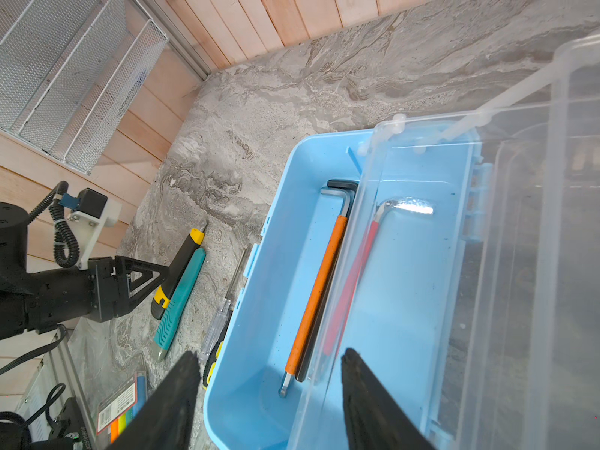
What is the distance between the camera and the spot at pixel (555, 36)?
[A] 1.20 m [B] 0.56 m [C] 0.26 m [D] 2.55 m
[C]
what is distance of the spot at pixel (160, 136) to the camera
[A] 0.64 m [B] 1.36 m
[A]
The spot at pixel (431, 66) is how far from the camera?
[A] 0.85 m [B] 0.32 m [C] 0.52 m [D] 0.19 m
[B]
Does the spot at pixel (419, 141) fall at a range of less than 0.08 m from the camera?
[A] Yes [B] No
[B]
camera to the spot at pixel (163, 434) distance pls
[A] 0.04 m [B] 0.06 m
[B]
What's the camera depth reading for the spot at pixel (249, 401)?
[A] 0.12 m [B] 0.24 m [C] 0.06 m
[B]
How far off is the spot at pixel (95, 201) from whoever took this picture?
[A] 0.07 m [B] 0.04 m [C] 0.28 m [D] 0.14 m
[C]
